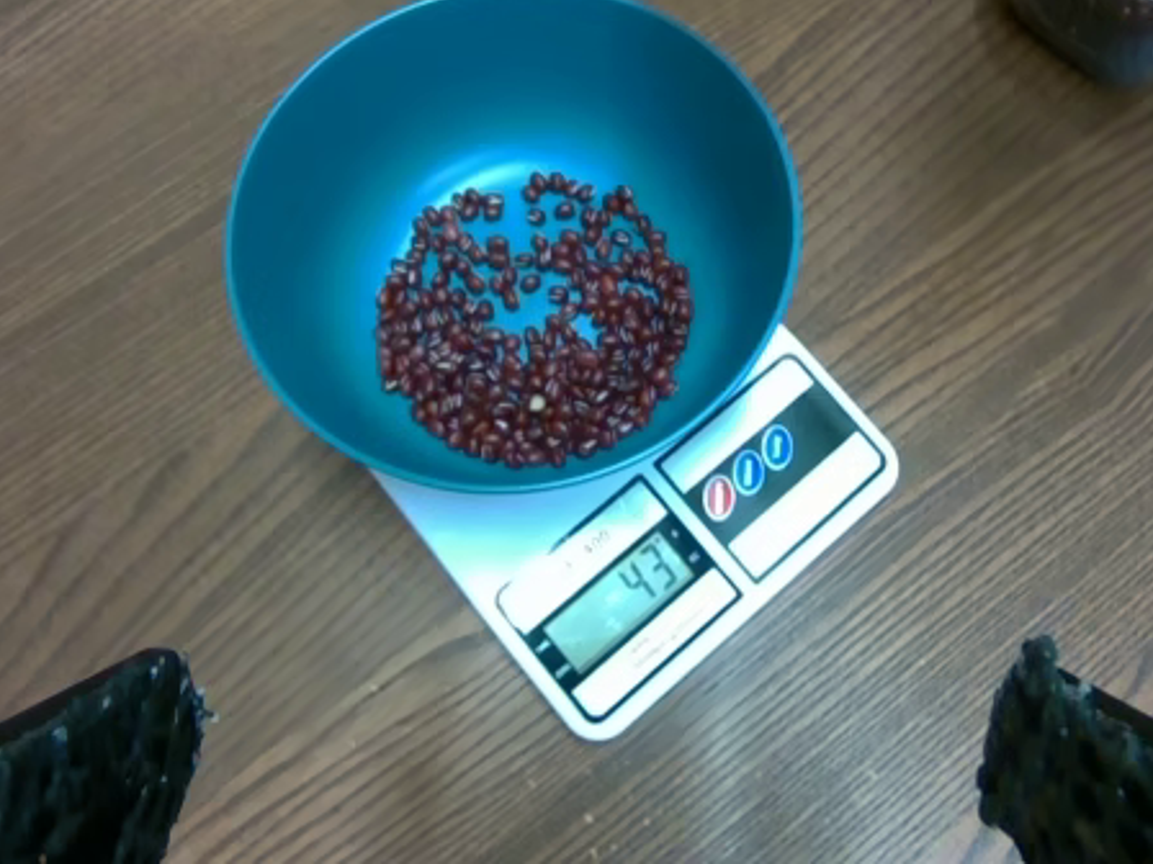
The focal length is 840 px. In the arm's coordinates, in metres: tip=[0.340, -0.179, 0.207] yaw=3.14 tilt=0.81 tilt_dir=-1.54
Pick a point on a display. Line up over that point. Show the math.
Display: pixel (644, 579)
Going straight down, the gripper lands at: (619, 708)
Gap right in the image ≈ 0.009 m
Gap up in the image ≈ 0.042 m
Image right, in the arm's axes = (cos(yaw), sin(yaw)) = (cos(3.14), sin(3.14)) = (-1.000, 0.002)
Image up, in the arm's axes = (-sin(yaw), cos(yaw)) = (-0.002, -1.000)
Move = gap right × image right + gap up × image up = 0.009 × (-1.000, 0.002) + 0.042 × (-0.002, -1.000) = (-0.009, -0.042) m
Goal = tip + move = (0.340, -0.179) + (-0.009, -0.042) = (0.331, -0.221) m
Distance to move = √((-0.009)² + (-0.042)²) = 0.043 m
Lined up before moving (within 0.02 m)? 0.043 ≥ 0.02, so no
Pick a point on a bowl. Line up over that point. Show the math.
Bowl: pixel (508, 81)
Going straight down, the gripper lands at: (619, 708)
Gap right in the image ≈ -0.039 m
Gap up in the image ≈ 0.208 m
Image right, in the arm's axes = (cos(yaw), sin(yaw)) = (cos(3.14), sin(3.14)) = (-1.000, 0.002)
Image up, in the arm's axes = (-sin(yaw), cos(yaw)) = (-0.002, -1.000)
Move = gap right × image right + gap up × image up = -0.039 × (-1.000, 0.002) + 0.208 × (-0.002, -1.000) = (0.039, -0.208) m
Goal = tip + move = (0.340, -0.179) + (0.039, -0.208) = (0.379, -0.387) m
Distance to move = √(0.039² + (-0.208)²) = 0.212 m
Lined up before moving (within 0.02 m)? 0.212 ≥ 0.02, so no
